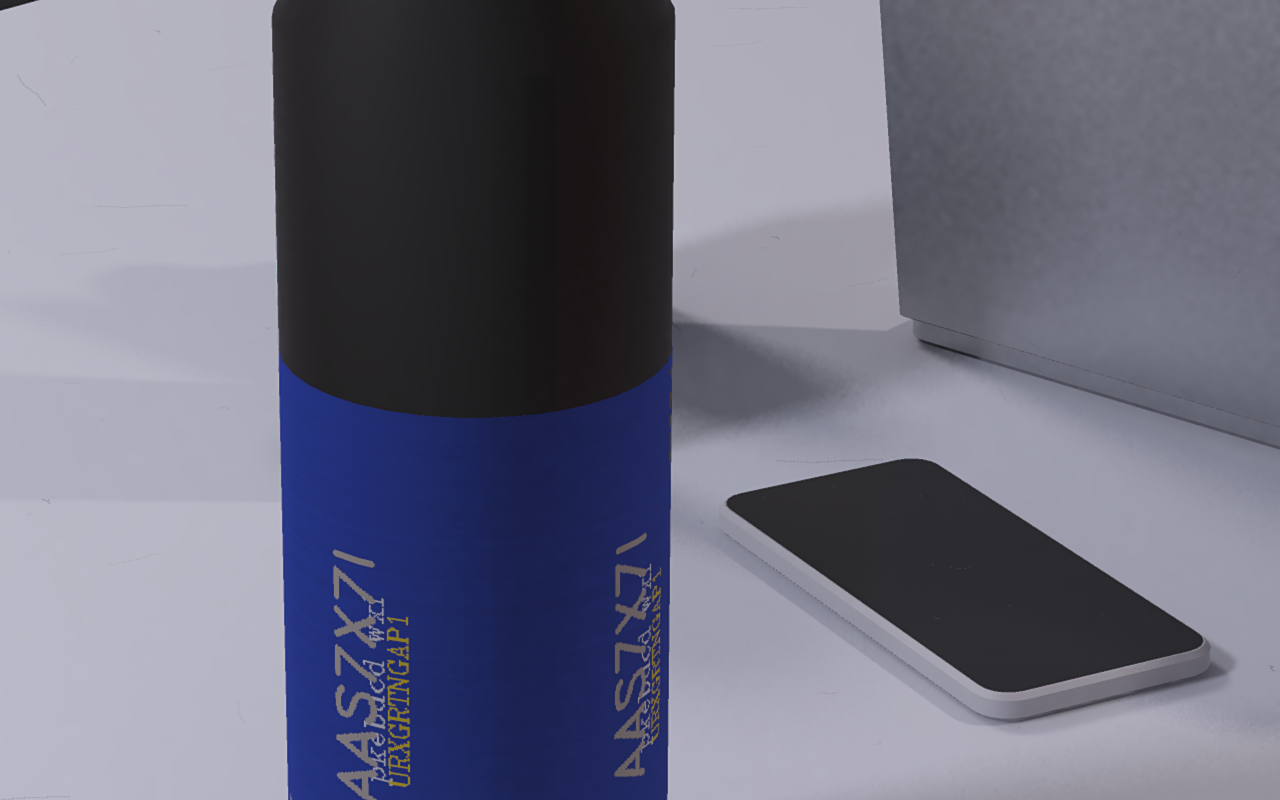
- If I'm looking through this camera, how far away is the phone at column 964, row 589? [m]
- 1.34 metres
- Let me know the depth of the surface at column 969, row 572. [m]
- 1.35 metres
- Is the surface at column 1, row 464 less than 4 metres out from the lens?
- yes
- How far into the scene is the surface at column 638, row 459, counting from the camera? [m]
- 1.09 metres
- The surface at column 1073, row 710 closer than 0.83 metres to the lens?
- no
